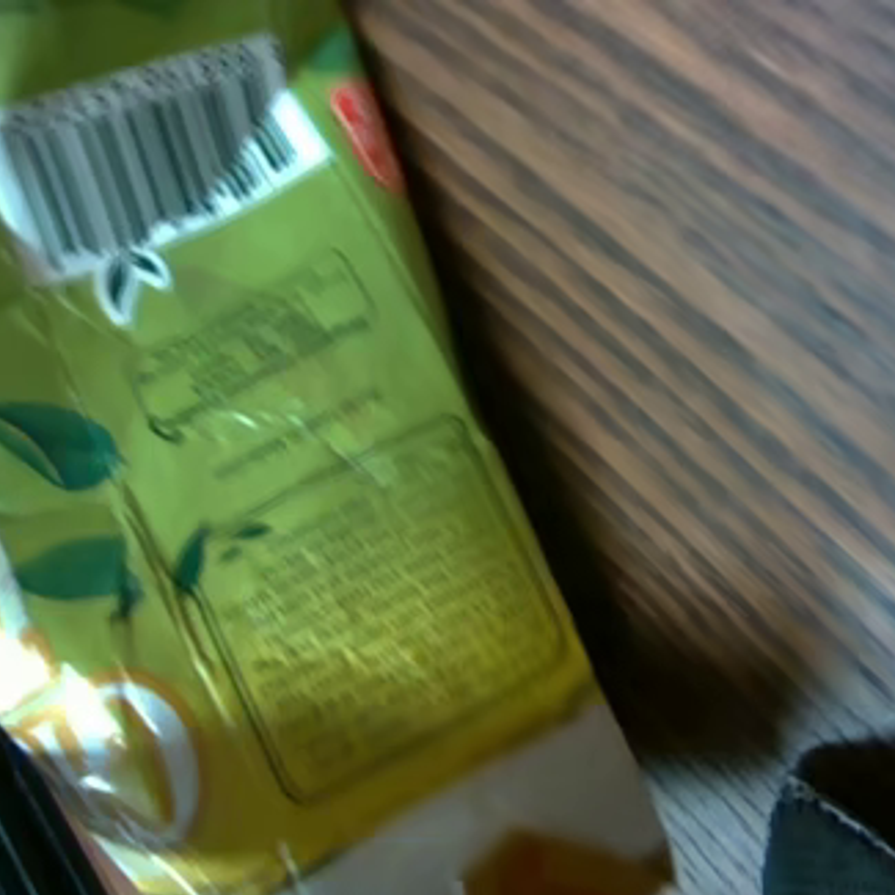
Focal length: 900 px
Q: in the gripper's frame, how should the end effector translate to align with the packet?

left: 1.3 cm, then up: 3.5 cm

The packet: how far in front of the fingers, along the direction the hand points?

1.2 cm

